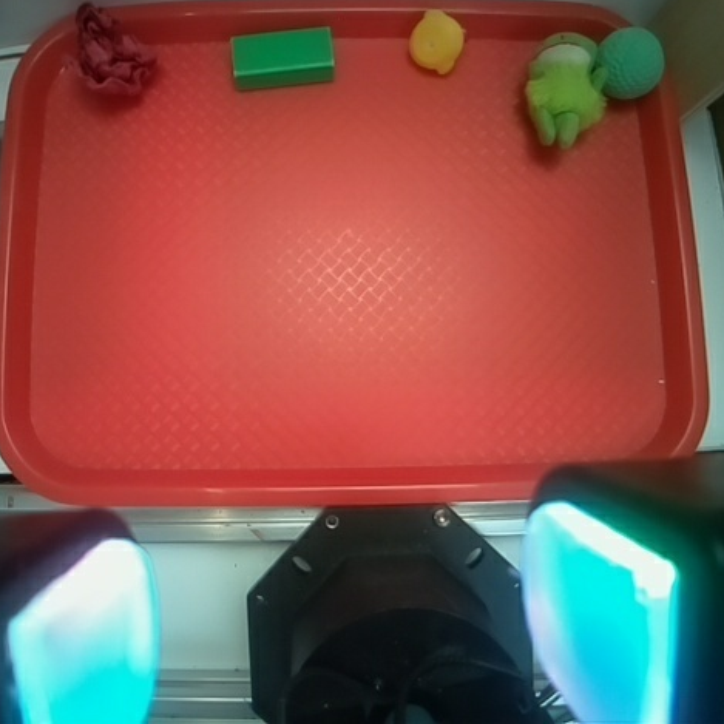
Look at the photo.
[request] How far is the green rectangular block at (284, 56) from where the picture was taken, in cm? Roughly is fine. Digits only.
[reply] 30
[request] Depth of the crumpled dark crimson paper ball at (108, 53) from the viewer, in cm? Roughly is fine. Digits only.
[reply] 29
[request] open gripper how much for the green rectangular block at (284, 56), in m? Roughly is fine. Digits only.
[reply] 0.03
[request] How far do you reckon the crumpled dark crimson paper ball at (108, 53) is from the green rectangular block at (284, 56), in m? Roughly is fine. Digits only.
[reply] 0.10
